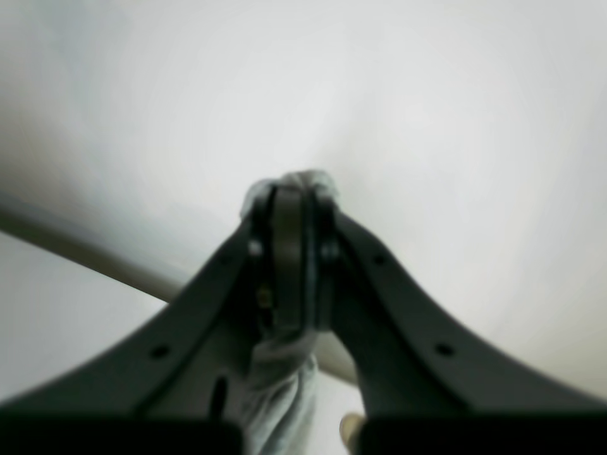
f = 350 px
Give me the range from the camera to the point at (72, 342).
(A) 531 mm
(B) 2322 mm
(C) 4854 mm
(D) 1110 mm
(A)
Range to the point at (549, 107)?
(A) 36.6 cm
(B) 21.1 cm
(A)
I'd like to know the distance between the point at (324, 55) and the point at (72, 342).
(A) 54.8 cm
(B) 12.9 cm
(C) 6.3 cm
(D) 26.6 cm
(A)
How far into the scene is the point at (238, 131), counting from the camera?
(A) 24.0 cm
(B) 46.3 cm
(B)
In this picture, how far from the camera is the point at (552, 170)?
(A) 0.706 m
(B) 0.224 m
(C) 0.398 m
(C)
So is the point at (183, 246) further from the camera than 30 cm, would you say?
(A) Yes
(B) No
(A)
